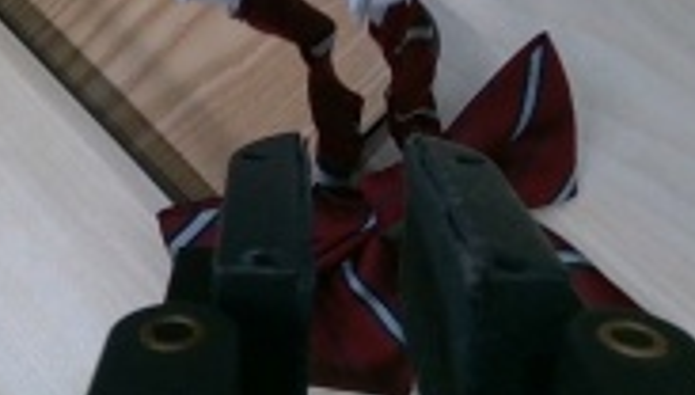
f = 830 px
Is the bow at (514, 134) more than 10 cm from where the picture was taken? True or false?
True.
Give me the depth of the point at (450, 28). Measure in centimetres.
28.8 cm.
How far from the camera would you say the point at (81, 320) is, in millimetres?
285 mm.
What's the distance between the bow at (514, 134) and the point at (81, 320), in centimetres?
15.9 cm.
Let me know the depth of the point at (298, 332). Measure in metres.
0.077 m.
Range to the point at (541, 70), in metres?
0.249 m.
